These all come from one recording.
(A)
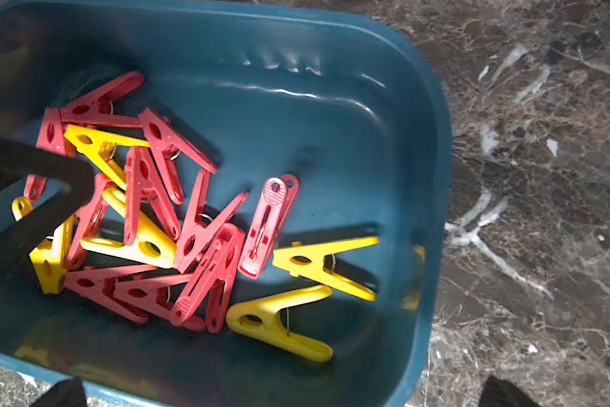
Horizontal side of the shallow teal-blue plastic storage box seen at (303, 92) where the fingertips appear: left
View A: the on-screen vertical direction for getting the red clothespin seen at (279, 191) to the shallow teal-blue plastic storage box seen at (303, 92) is up
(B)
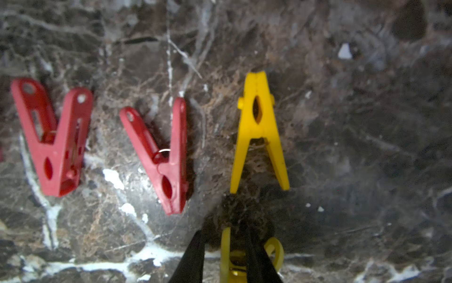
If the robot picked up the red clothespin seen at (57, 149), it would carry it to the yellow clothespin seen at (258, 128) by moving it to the right in the frame.
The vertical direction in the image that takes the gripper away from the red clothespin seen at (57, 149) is down.
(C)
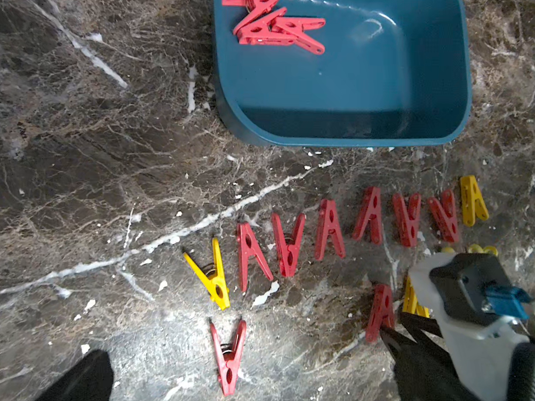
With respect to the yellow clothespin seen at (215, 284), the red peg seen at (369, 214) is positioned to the right in the frame.
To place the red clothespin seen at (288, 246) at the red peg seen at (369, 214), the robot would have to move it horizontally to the right in the image.
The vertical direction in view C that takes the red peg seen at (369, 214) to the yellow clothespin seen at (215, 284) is down.
